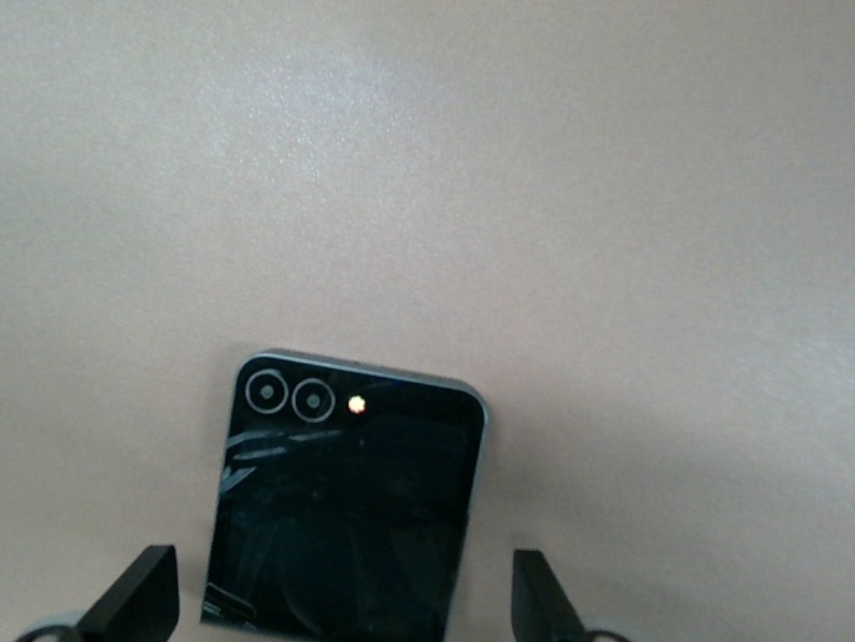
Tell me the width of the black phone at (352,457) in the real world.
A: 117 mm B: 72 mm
B
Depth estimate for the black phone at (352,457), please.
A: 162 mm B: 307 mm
A
